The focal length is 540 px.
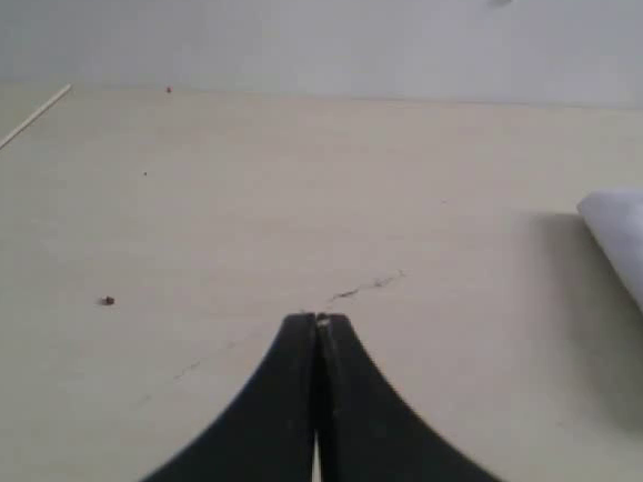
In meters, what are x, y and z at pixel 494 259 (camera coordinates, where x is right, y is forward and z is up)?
(0.128, 0.410, -0.013)

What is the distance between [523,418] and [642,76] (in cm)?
50.5

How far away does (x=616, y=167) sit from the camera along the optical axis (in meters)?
0.528

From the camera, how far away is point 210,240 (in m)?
0.421

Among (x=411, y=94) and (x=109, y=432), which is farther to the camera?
(x=411, y=94)

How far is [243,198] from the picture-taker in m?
0.471

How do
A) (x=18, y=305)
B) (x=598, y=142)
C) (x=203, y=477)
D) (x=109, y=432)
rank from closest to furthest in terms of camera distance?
1. (x=203, y=477)
2. (x=109, y=432)
3. (x=18, y=305)
4. (x=598, y=142)

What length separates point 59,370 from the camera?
32.0 cm

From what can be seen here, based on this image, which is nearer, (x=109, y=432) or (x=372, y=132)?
(x=109, y=432)

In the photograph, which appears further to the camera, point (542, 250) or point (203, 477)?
point (542, 250)

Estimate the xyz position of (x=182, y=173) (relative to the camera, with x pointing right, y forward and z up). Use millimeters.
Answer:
(-128, 501, 62)

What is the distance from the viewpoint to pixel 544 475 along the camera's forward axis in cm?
27.7

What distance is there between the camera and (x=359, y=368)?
0.093 m

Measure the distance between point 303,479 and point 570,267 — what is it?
0.385 meters

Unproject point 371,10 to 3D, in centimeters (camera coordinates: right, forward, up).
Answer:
(5.5, 59.4, 25.5)

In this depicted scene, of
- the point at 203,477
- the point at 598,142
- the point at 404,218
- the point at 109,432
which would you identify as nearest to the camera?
the point at 203,477

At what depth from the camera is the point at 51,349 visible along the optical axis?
0.333m

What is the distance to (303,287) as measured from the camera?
38.1cm

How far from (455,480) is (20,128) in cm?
61.8

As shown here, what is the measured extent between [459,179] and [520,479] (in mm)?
289

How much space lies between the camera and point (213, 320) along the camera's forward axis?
1.162 ft

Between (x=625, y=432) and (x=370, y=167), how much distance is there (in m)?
0.302

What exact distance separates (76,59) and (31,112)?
8.8 centimetres
